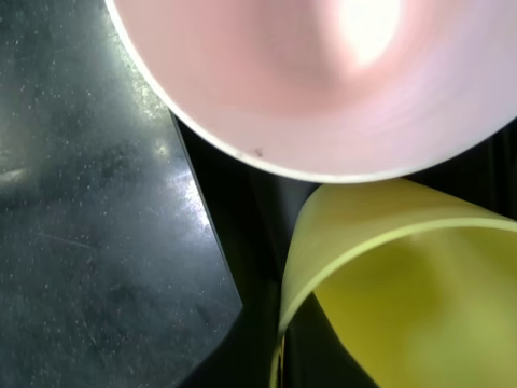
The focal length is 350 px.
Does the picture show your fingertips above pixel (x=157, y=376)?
Yes.

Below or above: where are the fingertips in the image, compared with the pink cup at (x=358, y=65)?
Below.

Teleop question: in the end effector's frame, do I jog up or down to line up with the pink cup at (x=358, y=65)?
Up.

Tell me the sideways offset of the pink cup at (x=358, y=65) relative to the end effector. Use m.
0.031 meters to the right.

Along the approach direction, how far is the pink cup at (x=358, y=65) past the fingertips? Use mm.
68 millimeters.

